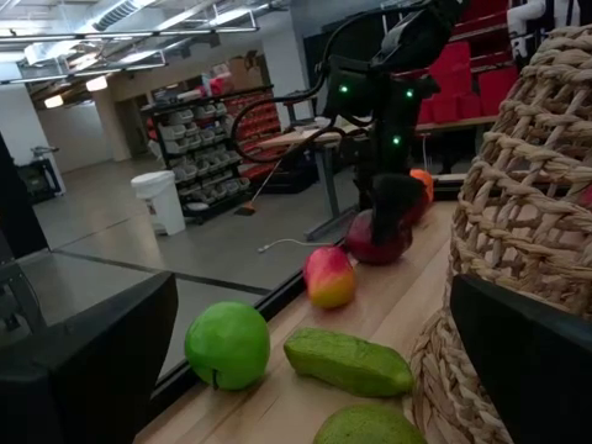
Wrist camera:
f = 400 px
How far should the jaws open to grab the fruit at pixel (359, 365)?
4.5cm.
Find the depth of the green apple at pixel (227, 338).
37.1cm.
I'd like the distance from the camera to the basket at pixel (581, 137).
18.6cm.
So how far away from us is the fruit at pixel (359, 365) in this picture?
33.8cm.
